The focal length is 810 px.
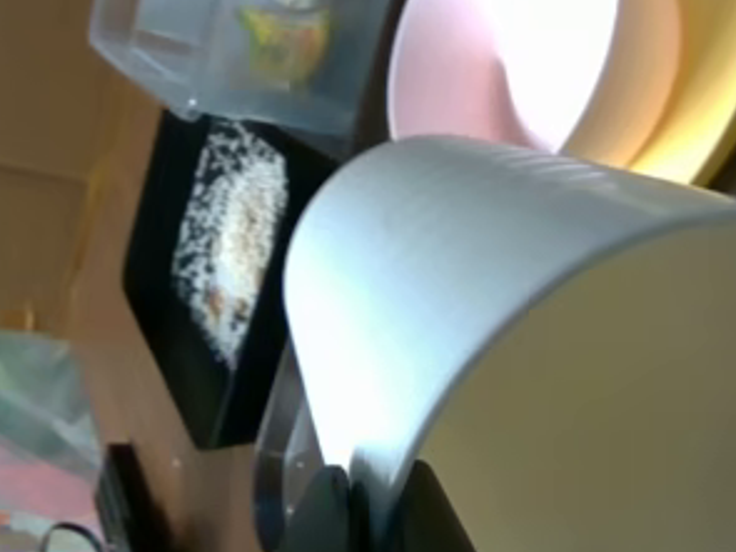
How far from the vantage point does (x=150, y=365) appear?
717mm

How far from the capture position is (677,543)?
0.137m

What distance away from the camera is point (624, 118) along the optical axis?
0.255 m

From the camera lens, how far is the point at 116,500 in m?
0.684

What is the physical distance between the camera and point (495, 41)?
0.316m

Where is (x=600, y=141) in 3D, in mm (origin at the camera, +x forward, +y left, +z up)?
(254, -73, 43)

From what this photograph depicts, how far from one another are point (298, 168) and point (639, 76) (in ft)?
0.872

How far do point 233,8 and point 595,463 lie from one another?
11.65 inches

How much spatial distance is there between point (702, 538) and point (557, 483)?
0.024 m

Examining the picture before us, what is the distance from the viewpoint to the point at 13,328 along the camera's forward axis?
102.6 cm

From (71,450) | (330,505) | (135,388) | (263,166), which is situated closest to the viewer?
(330,505)

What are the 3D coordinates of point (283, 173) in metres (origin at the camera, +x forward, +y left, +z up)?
(0.522, 0.055, 0.066)

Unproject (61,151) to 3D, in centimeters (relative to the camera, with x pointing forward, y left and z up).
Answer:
(96.1, 36.8, 15.0)

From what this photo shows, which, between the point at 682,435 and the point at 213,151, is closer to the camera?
the point at 682,435

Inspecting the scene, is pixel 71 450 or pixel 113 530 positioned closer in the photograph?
pixel 113 530

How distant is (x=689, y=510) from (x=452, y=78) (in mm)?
220

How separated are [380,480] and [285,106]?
0.375m

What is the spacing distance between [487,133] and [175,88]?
0.214m

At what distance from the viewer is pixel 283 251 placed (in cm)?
49.4

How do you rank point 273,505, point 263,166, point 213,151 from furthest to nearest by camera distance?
point 213,151
point 263,166
point 273,505

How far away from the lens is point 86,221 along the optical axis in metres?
1.006

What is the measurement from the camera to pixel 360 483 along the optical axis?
0.089m

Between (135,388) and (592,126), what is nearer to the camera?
(592,126)
